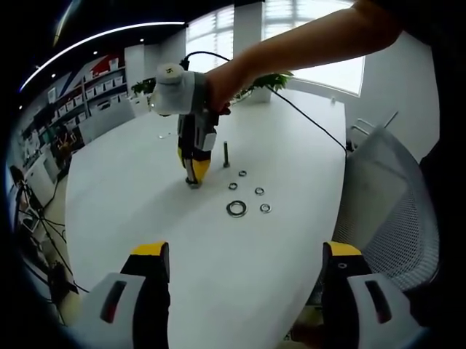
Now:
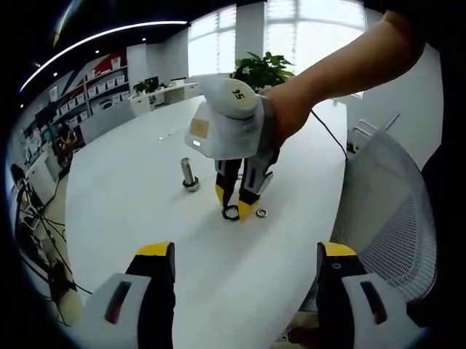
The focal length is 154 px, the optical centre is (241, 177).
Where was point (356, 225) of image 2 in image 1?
[358, 219]
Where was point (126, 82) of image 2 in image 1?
[124, 83]
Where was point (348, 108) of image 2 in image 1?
[346, 107]
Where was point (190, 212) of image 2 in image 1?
[192, 209]
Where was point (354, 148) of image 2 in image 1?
[353, 147]
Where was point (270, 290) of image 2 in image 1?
[275, 286]
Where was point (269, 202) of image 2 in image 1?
[271, 198]
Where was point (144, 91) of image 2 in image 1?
[142, 92]
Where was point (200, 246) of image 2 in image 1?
[203, 243]
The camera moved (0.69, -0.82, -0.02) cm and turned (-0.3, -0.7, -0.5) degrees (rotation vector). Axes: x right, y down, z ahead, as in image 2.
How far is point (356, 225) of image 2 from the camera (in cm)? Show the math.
Same point in image 1: (358, 219)
Lens distortion: too large to triangulate
Depth ≈ 21.9 cm
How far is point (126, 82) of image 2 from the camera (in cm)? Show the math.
Same point in image 1: (124, 83)
Lens distortion: too large to triangulate
Depth ≈ 216.6 cm
